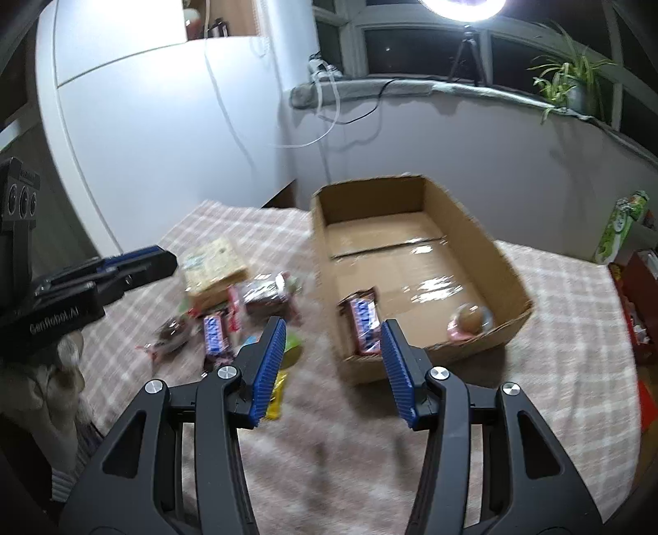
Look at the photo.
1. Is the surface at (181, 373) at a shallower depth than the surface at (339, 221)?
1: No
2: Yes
2
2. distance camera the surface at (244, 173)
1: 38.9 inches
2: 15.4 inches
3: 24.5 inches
3
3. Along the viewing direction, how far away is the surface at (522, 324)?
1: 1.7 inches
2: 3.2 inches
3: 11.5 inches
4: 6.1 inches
4
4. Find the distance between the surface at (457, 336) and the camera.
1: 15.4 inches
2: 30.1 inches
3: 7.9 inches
3
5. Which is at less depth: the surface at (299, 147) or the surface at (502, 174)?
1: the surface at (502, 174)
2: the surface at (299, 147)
1
